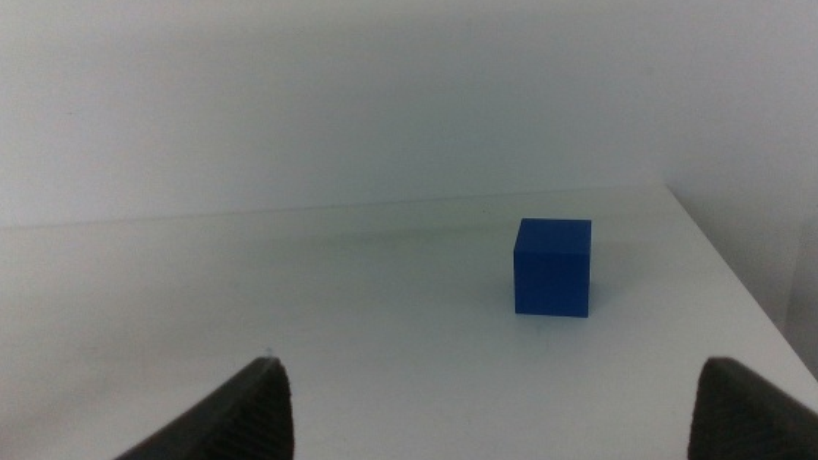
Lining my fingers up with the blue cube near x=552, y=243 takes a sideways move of 5.9 cm to the right.
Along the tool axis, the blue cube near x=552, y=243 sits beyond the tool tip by 31.9 cm.
